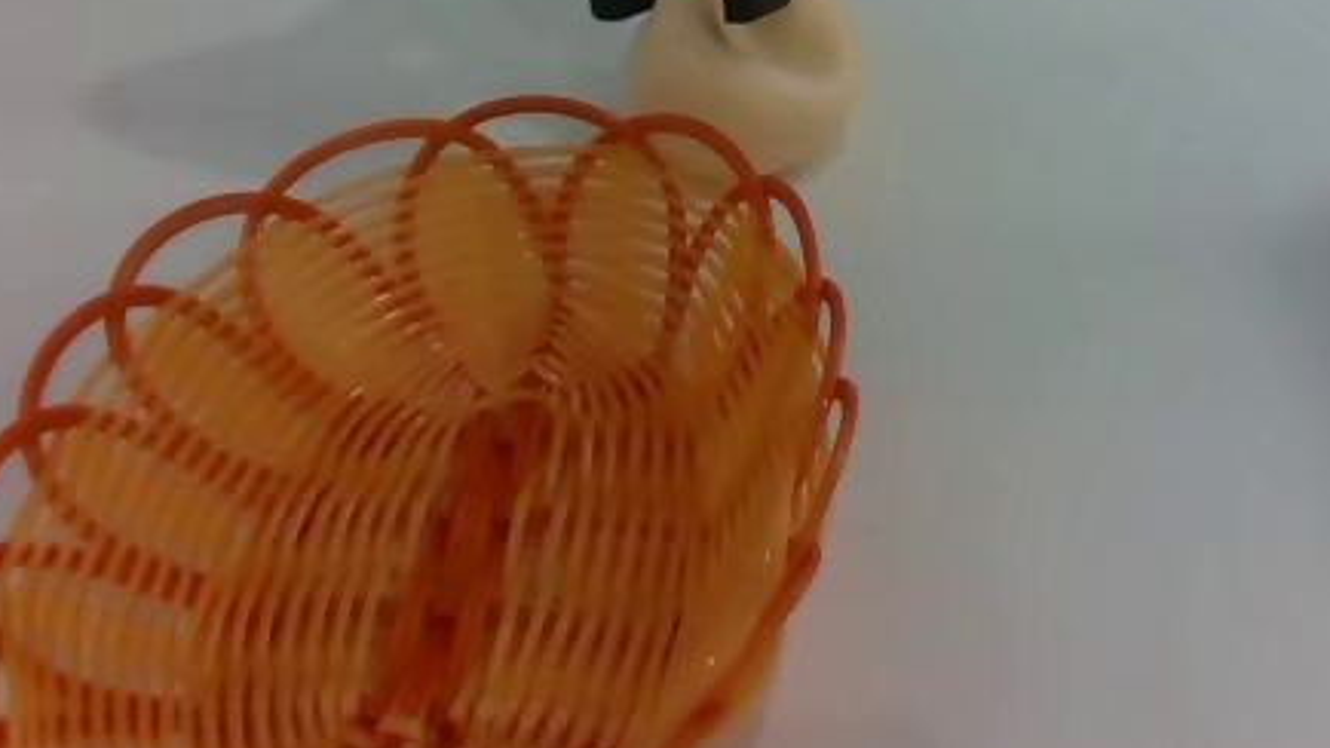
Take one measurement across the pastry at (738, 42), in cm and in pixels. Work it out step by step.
Real size ≈ 5.4 cm
Edges: (656, 3), (860, 101)
Size in pixels = √((860 - 656)² + (101 - 3)²) = 226 px
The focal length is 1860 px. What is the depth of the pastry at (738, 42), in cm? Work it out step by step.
Depth = focal length · real size / size in pixels = 1860 · 5.4 / 226 = 44.4 cm
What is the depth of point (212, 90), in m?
0.47
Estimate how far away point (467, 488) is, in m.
0.32
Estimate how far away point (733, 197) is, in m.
0.35
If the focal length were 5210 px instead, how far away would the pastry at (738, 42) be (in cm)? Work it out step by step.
Depth = focal length · real size / size in pixels = 5210 · 5.4 / 226 = 124.5 cm
